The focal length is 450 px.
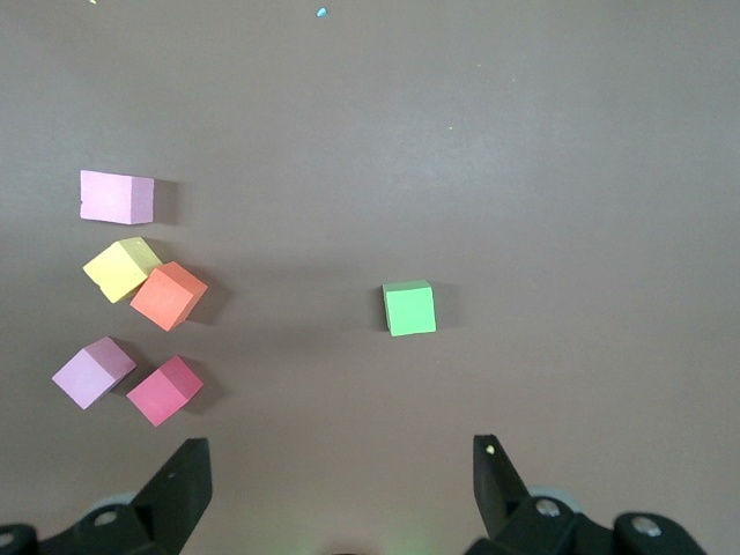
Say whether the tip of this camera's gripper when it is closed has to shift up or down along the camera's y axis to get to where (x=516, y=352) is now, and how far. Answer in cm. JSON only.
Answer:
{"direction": "down", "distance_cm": 4.7}

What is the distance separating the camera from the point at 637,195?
0.616m

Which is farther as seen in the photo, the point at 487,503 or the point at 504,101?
the point at 504,101

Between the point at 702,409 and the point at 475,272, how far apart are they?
0.413 metres

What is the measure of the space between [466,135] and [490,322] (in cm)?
26.2

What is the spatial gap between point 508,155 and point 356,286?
27.4cm

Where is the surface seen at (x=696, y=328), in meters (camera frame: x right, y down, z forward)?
(0.475, 0.073, 0.650)

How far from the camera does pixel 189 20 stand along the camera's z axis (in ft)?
1.871

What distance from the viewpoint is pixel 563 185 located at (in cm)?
61.2

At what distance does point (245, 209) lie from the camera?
24.14 inches

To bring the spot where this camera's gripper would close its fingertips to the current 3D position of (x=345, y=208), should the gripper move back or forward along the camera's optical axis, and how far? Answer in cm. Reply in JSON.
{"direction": "forward", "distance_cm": 45.0}

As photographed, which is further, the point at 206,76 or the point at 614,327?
the point at 614,327

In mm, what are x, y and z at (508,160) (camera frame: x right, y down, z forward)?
(184, -162, 606)

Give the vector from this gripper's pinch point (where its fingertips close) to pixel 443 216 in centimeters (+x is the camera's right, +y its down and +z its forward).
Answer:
(10.8, -14.6, 45.4)

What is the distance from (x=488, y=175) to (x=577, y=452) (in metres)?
0.444

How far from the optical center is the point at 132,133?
594 millimetres

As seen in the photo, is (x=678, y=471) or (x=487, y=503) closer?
(x=487, y=503)

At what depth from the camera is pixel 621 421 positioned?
674 millimetres

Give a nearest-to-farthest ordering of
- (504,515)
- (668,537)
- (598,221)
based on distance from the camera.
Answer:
(668,537), (504,515), (598,221)

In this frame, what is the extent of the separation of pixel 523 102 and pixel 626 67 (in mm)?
142

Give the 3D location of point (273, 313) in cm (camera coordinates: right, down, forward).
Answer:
(-14.2, 4.9, 63.9)

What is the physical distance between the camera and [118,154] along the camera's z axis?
23.56 inches

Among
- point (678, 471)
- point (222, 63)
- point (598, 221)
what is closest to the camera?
point (222, 63)

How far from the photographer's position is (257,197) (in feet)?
2.002

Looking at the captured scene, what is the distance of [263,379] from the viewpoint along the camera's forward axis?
0.655 m

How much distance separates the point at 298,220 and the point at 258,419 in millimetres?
302

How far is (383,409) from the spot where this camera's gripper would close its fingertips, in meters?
0.520
